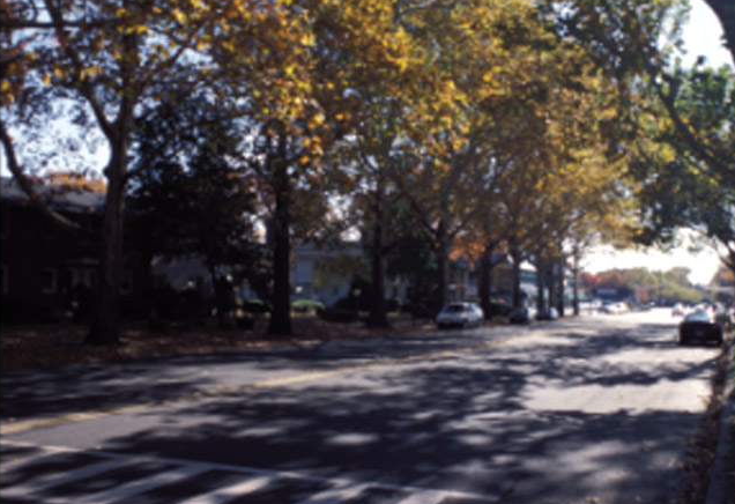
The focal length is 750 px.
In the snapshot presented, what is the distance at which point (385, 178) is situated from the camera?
1481 inches

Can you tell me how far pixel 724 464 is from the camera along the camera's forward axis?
8.06m

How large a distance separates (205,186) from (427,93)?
18.9 m

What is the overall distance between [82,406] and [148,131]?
2418 cm

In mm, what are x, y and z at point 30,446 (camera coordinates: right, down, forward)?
(-3841, 2220, 8639)

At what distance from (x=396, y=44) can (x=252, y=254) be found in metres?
25.2

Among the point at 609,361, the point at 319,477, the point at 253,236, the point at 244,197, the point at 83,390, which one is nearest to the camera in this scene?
the point at 319,477

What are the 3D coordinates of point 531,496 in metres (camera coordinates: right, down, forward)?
(1.51, 2.26, 6.94)

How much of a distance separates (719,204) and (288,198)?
2135 centimetres

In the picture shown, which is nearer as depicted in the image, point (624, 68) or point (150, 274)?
point (624, 68)

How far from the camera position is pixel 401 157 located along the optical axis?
111ft

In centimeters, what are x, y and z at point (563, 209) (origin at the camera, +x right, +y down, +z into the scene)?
(1622, -349, 6191)

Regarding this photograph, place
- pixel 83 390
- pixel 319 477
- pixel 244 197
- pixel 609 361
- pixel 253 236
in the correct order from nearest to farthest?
pixel 319 477 < pixel 83 390 < pixel 609 361 < pixel 244 197 < pixel 253 236

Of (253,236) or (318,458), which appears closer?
(318,458)

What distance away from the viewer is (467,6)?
25875mm

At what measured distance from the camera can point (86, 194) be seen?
1851 inches

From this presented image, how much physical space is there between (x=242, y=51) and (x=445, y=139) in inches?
541

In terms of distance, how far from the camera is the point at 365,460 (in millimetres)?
8356

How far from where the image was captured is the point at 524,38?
750 inches

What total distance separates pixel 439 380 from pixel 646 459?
8.23 m

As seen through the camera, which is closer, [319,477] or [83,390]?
[319,477]

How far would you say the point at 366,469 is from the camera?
25.9ft

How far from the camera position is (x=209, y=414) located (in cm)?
1127
